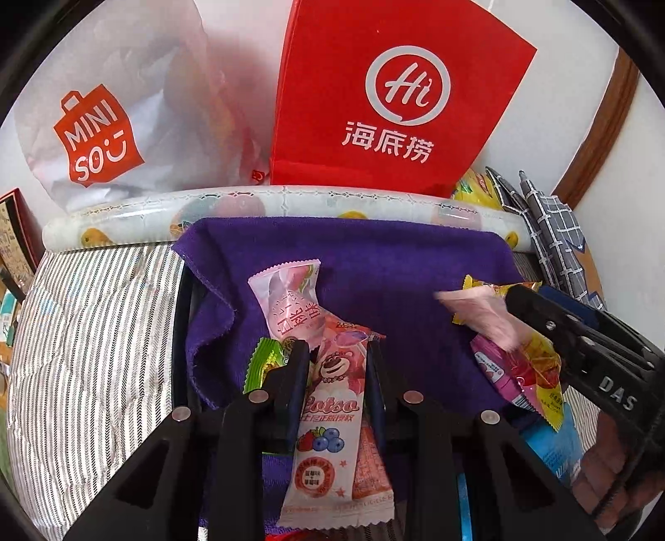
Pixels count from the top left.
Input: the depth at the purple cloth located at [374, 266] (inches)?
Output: 9.1 inches
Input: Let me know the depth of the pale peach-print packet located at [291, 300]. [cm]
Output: 16.4 centimeters
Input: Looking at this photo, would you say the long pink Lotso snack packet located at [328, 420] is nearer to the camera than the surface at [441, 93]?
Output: Yes
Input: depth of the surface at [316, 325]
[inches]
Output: 6.3 inches
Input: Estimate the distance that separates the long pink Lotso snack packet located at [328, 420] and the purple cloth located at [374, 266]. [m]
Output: 0.165 meters
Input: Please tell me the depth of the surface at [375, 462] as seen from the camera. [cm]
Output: 7.2 centimeters
